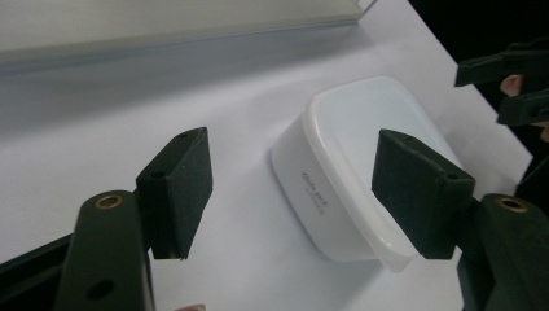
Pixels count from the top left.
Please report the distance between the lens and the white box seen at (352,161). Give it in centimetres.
16.2 centimetres
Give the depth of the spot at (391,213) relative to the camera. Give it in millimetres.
98 millimetres
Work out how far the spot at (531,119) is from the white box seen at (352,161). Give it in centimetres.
15.7 centimetres
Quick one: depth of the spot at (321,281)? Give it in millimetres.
191 millimetres
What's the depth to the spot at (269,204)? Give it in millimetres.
198 millimetres
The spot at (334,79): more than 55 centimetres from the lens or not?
no
